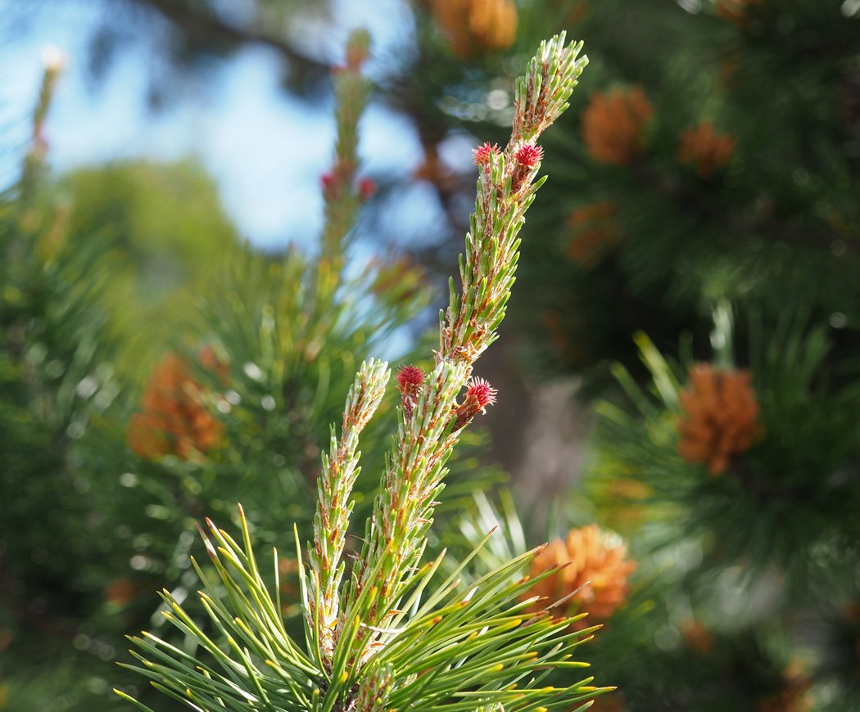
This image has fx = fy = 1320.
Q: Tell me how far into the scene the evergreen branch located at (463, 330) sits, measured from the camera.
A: 33.2 cm
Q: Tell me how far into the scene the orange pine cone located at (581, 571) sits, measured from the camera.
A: 45.3 cm
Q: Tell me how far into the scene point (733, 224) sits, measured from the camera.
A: 61.8 cm
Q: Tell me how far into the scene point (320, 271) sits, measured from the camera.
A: 50.0 cm
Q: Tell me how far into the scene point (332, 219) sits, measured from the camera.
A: 51.0 cm
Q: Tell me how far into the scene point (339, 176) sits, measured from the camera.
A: 50.7 cm
